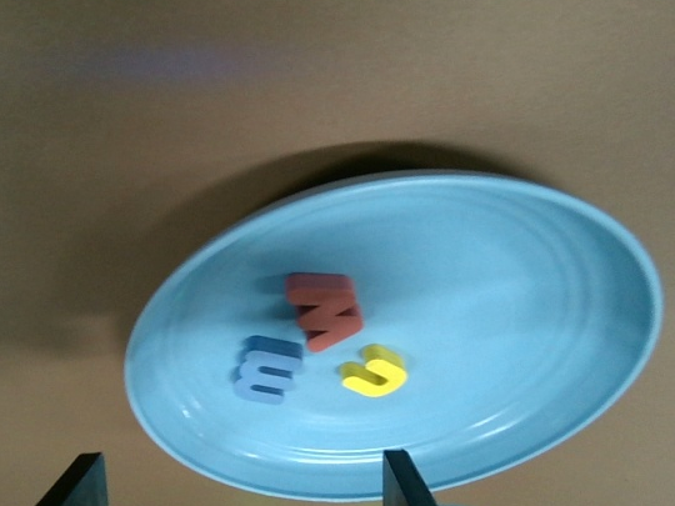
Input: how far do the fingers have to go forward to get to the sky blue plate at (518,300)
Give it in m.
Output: 0.03 metres
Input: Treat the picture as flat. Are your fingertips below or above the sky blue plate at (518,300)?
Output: below
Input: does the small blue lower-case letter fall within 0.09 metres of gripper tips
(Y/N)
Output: Y
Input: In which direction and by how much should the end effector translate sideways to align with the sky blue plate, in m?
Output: right by 0.10 metres
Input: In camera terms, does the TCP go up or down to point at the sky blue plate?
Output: up
